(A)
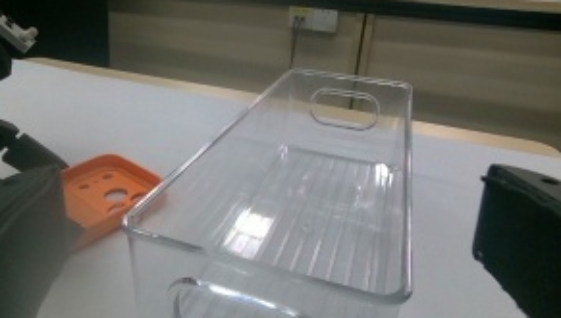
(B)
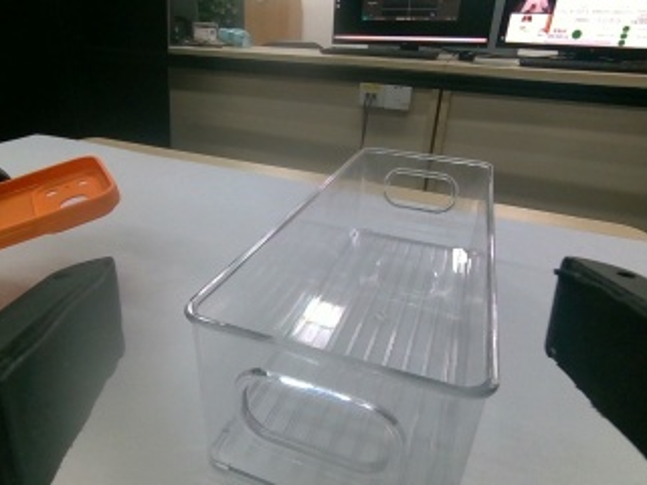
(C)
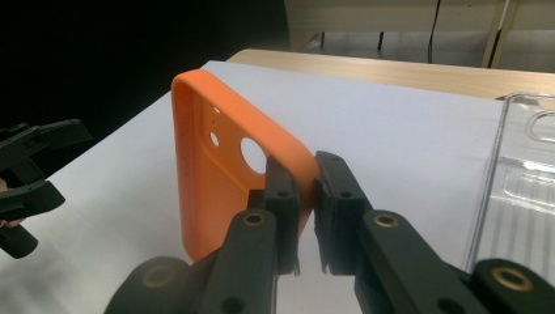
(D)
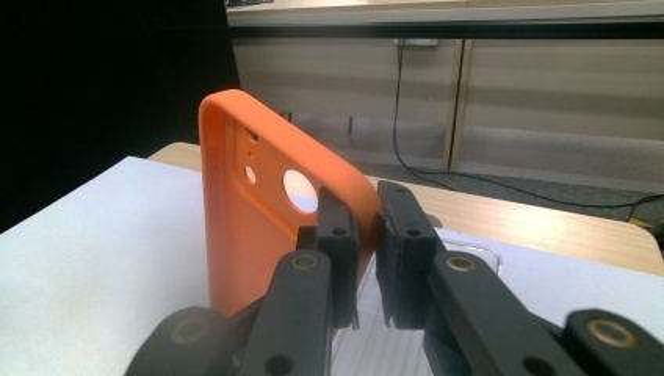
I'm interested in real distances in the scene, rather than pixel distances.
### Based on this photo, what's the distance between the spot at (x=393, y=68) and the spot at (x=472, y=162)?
63.6 cm

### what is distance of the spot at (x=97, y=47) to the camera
119.9 cm

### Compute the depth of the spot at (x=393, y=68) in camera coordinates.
142.5 cm

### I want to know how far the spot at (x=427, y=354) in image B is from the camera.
24.7 cm

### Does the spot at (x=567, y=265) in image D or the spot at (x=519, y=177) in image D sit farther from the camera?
the spot at (x=519, y=177) in image D

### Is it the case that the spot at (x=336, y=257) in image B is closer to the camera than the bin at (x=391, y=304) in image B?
no

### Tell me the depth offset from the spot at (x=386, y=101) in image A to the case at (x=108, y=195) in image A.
-6.0 cm

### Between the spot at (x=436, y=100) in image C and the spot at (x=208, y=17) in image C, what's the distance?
106.6 cm

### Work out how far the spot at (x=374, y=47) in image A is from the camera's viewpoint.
150.9 cm

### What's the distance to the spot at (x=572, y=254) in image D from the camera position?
38.0 cm

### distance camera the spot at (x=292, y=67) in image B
118.9 cm

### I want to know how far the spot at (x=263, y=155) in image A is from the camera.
32.0 cm

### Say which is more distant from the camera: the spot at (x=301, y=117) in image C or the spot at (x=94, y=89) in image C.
the spot at (x=94, y=89) in image C

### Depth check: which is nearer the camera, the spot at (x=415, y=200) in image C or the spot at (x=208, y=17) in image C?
the spot at (x=415, y=200) in image C

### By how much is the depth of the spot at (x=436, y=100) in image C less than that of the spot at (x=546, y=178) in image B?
110.6 cm

